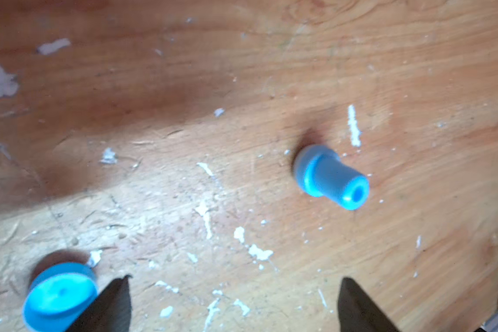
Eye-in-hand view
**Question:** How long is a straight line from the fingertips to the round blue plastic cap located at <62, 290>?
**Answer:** 75 mm

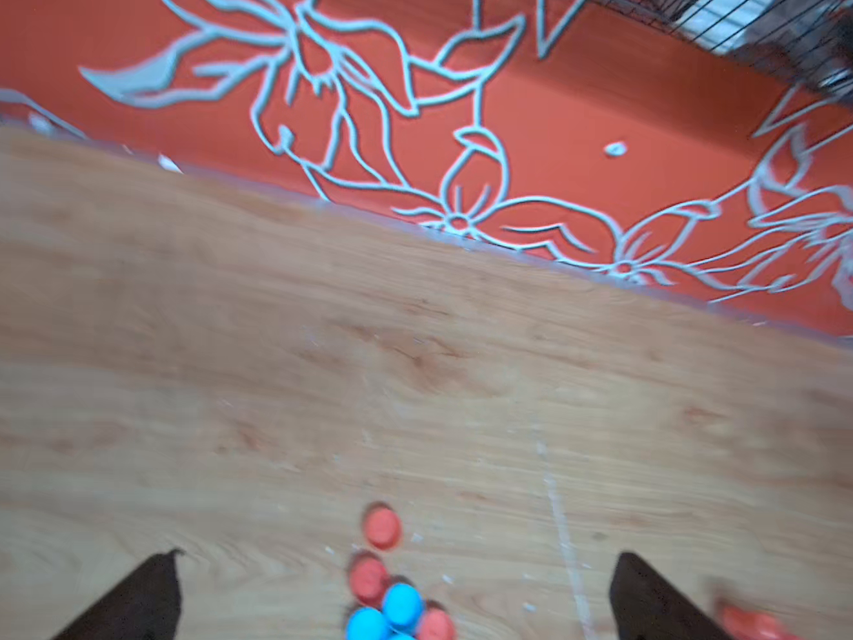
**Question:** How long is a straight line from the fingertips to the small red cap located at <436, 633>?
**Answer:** 239 mm

